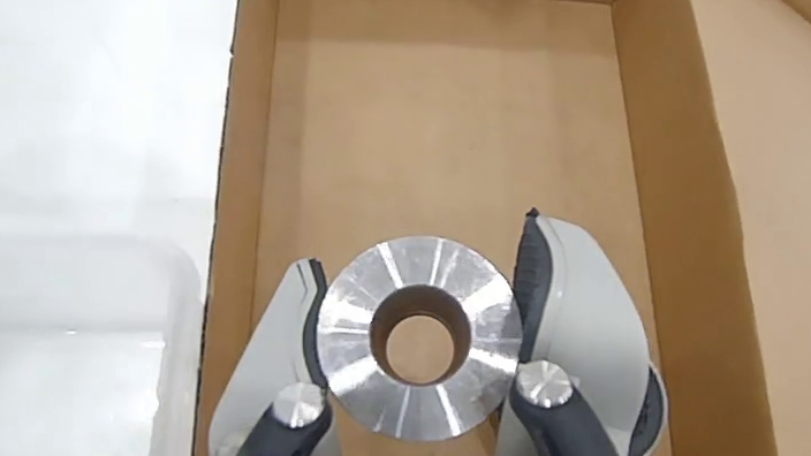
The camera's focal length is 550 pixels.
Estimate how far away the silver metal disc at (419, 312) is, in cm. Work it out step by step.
True size ≈ 4.1 cm
Endpoints: (419, 236), (419, 440)
Size in pixels = 440 − 236 = 204 px
Depth = focal length × true size ÷ size in pixels = 550 × 4.1 ÷ 204 = 11.1 cm
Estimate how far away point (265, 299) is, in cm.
26.4
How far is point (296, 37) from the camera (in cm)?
30.9
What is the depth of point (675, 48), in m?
0.278
